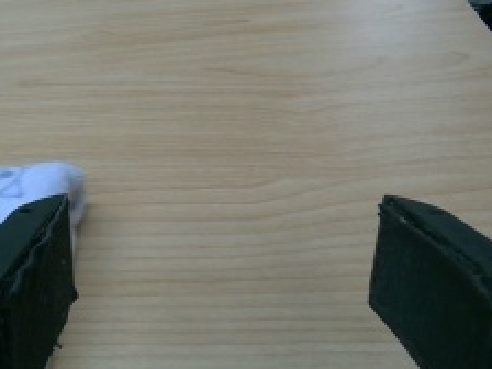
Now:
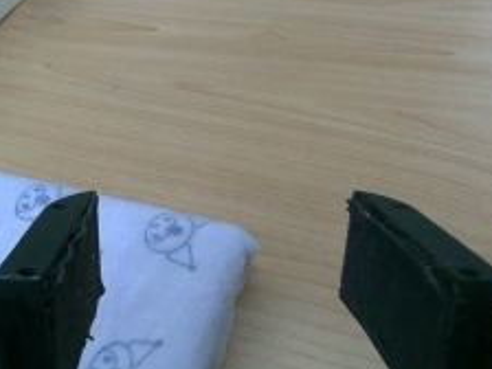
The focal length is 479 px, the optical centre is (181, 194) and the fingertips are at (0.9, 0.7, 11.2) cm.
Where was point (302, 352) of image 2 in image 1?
[139, 257]
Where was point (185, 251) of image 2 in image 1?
[14, 186]
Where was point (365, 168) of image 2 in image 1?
[182, 112]
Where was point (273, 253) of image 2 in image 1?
[111, 191]
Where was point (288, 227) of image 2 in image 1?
[123, 168]
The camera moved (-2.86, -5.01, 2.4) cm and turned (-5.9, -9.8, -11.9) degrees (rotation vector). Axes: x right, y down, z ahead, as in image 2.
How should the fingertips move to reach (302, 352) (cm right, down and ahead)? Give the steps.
Match in image 1: (139, 257)
Lens distortion: small
With the camera's turn undone = (139, 257) rotated by (5.9, 9.8, 11.9) degrees = (214, 206)
Parallax in y = 206 - 352 = -146 px
Pixels from centre = 206 - 194 = 12 px
Depth = (focal length × move down - pixels from centre × move ahead) / parallax = (479 × (-5.01) - 12 × 2.4) / (-146) = (-2399.79 - 28.8) / (-146) = -2428.59 / (-146) = 16.6 cm
Right of the camera = (x - centre x) × depth / focal length = (302 - 181) × 16.6 / 479 = 4.2 cm
Down from the camera = (y - centre y) × depth / focal length = (352 - 194) × 16.6 / 479 = 5.5 cm
Offset = (right, down, depth) - fingertips = (4.2, 5.5, 16.6) - (0.9, 0.7, 11.2) = (3.3, 4.8, 5.4) cm
Between the fingers? no
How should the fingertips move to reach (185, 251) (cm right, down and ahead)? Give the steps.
Match in image 1: (14, 186)
Lens distortion: small
With the camera's turn undone = (14, 186) rotated by (5.9, 9.8, 11.9) degrees = (110, 113)
Parallax in y = 113 - 251 = -138 px
Pixels from centre = 113 - 194 = -81 px
Depth = (focal length × move down - pixels from centre × move ahead) / parallax = (479 × (-5.01) - (-81) × 2.4) / (-138) = (-2399.79 - (-194.4)) / (-138) = -2205.39 / (-138) = 16.0 cm
Right of the camera = (x - centre x) × depth / focal length = (185 - 181) × 16.0 / 479 = 0.1 cm
Down from the camera = (y - centre y) × depth / focal length = (251 - 194) × 16.0 / 479 = 1.9 cm
Offset = (right, down, depth) - fingertips = (0.1, 1.9, 16.0) - (0.9, 0.7, 11.2) = (-0.8, 1.2, 4.8) cm
Between the fingers? no
